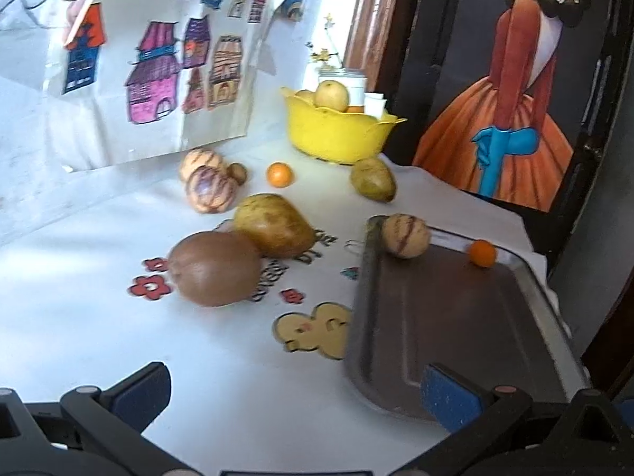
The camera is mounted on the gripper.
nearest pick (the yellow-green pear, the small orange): yellow-green pear
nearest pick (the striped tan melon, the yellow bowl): striped tan melon
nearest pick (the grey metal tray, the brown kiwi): brown kiwi
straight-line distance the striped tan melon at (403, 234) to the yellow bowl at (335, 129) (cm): 28
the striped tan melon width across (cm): 5
